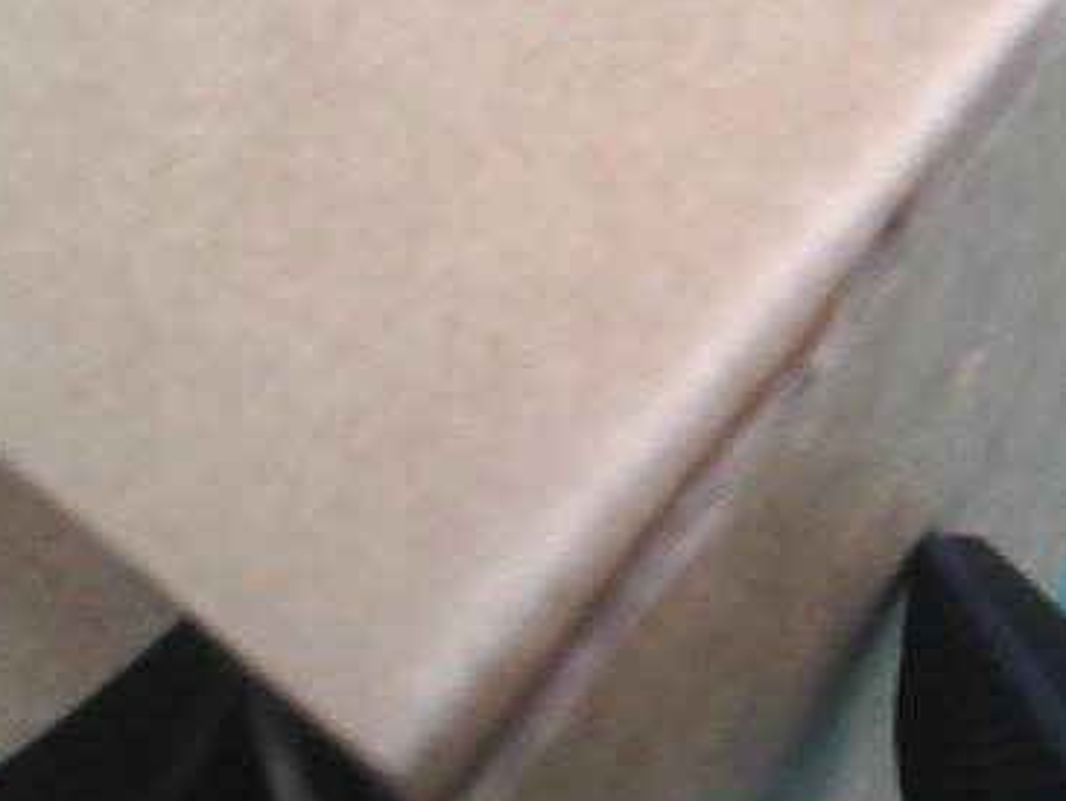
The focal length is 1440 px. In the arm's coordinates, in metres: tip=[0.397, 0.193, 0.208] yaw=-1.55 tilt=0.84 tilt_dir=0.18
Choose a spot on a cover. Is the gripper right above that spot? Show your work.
Cover: at (530, 59)
Where the gripper would land: (629, 634)
Gap right in the image ≈ 0.002 m
Gap up in the image ≈ 0.020 m
Image right, in the arm's axes = (cos(yaw), sin(yaw)) = (cos(-1.55), sin(-1.55)) = (0.021, -1.000)
Image up, in the arm's axes = (-sin(yaw), cos(yaw)) = (1.000, 0.021)
Move = gap right * image right + gap up * image up = 0.002 * (0.021, -1.000) + 0.020 * (1.000, 0.021) = (0.020, -0.002) m
Goal = tip + move = (0.397, 0.193) + (0.020, -0.002) = (0.417, 0.191) m
Length of the move = sqrt(0.020^2 + (-0.002)^2) = 0.02010 m
Lined up (within 0.02 m)? 0.02010 >= 0.02, so no
